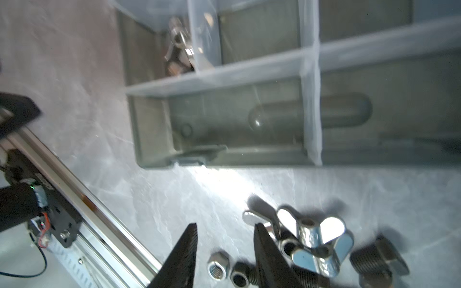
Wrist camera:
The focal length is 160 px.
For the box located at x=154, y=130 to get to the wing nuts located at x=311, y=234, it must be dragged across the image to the right.
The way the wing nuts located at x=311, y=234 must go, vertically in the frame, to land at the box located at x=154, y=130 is up.
